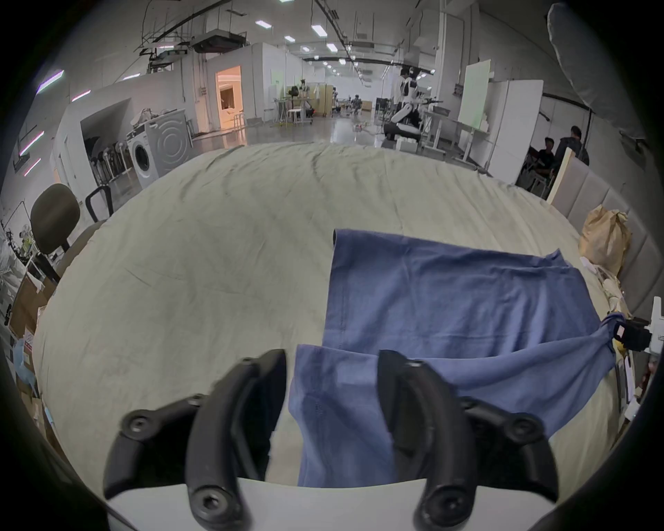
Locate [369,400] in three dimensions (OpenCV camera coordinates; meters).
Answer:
(0.032, 0.117, 0.144)

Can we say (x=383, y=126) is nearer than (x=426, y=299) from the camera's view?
No

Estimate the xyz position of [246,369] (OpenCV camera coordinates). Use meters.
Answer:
(-0.039, 0.046, 0.075)

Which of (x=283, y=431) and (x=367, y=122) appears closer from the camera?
(x=283, y=431)

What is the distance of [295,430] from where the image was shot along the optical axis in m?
0.120

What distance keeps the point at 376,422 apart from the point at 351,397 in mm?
32

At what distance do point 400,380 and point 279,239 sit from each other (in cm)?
24.2

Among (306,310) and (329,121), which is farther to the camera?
(329,121)

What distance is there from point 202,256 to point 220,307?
0.102 meters

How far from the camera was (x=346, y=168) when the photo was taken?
490 millimetres

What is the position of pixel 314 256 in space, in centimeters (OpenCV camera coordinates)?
(-2.3, -1.3, 25.4)

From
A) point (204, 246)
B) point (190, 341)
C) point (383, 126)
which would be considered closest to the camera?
point (190, 341)

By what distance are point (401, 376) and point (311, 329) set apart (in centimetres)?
11.9

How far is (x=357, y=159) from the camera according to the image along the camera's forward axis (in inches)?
22.32

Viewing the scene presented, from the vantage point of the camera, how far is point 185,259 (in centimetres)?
24.1

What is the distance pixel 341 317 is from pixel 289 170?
1.427 feet

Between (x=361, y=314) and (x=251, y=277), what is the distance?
136 millimetres

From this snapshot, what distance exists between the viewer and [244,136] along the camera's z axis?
3.669m

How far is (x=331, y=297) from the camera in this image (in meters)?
0.205

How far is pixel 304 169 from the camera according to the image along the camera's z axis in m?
0.479

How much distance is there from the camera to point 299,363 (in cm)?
15.5

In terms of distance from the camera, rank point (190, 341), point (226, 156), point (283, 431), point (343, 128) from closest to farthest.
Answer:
point (283, 431) → point (190, 341) → point (226, 156) → point (343, 128)

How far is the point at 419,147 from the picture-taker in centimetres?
293.2
